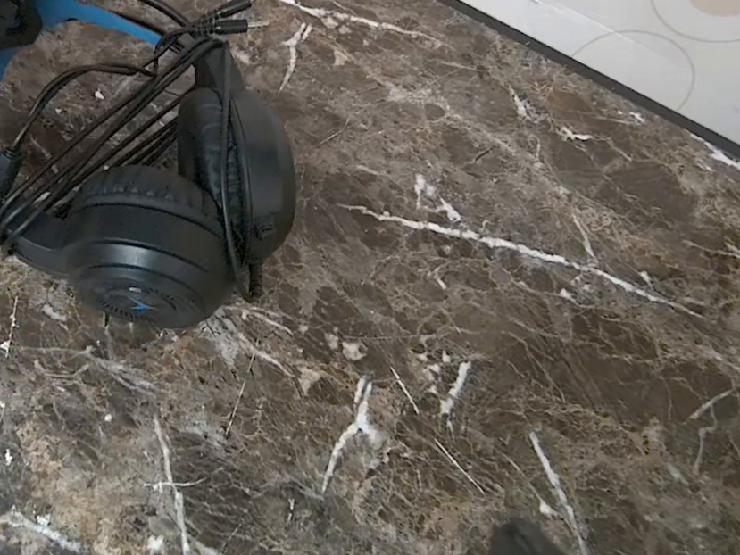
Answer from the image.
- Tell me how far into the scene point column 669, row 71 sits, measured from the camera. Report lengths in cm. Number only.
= 58.8
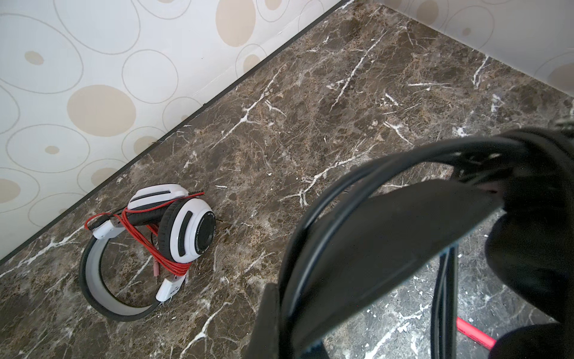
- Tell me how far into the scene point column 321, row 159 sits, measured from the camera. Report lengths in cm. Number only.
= 41.0
